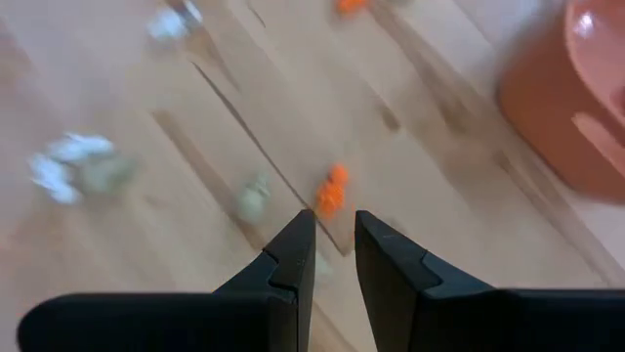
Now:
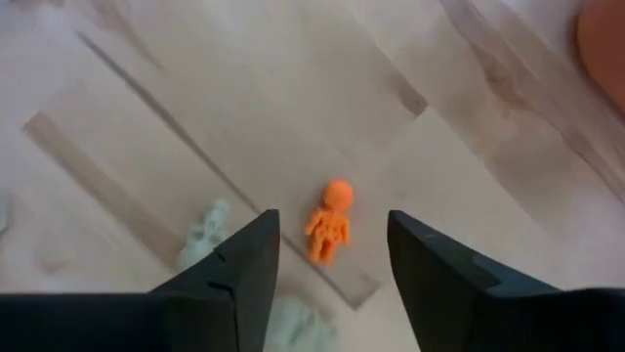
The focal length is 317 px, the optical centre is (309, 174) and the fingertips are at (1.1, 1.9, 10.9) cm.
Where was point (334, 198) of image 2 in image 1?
[335, 176]
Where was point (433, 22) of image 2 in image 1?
[408, 76]
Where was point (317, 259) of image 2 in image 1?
[320, 212]
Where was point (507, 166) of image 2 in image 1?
[454, 170]
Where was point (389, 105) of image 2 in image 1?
[376, 123]
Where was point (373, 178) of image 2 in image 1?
[361, 167]
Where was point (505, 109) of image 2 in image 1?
[453, 133]
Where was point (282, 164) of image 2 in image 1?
[304, 151]
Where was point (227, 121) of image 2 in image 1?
[274, 123]
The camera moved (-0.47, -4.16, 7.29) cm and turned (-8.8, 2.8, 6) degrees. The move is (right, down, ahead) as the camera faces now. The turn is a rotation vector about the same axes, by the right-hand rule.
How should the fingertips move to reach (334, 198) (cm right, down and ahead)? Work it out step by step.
Match in image 1: (335, 176)
Lens distortion: small
Corrected for the turn = (335, 176) rotated by (8.8, -2.8, -6) degrees = (317, 125)
Shift in y = 125 - 198 = -73 px
Pixels from centre = 125 - 174 = -49 px
Depth = (focal length * move down - pixels from centre * move ahead) / shift = (317 * (-4.16) - (-49) * 7.29) / (-73) = (-1318.72 - (-357.21)) / (-73) = -961.51 / (-73) = 13.2 cm
Right of the camera = (x - centre x) * depth / focal length = (334 - 309) * 13.2 / 317 = 1.0 cm
Down from the camera = (y - centre y) * depth / focal length = (198 - 174) * 13.2 / 317 = 1.0 cm
From the fingertips = (right, down, depth) - fingertips = (1.0, 1.0, 13.2) - (1.1, 1.9, 10.9) = (-0.1, -0.9, 2.3) cm
Between the fingers? no
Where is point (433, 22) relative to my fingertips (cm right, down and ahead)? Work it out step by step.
Match in image 1: (408, 76)
Lens distortion: small
Corrected for the turn = (408, 76) rotated by (8.8, -2.8, -6) degrees = (383, 12)
Shift in x = 383 - 433 = -50 px
Pixels from centre = 383 - 309 = 74 px
Depth = (focal length * move right - pixels from centre * move ahead) / shift = (317 * (-0.47) - 74 * 7.29) / (-50) = (-148.99 - 539.46) / (-50) = -688.45 / (-50) = 13.8 cm
Right of the camera = (x - centre x) * depth / focal length = (433 - 309) * 13.8 / 317 = 5.4 cm
Down from the camera = (y - centre y) * depth / focal length = (22 - 174) * 13.8 / 317 = -6.6 cm
From the fingertips = (right, down, depth) - fingertips = (5.4, -6.6, 13.8) - (1.1, 1.9, 10.9) = (4.3, -8.5, 2.9) cm
Between the fingers? no
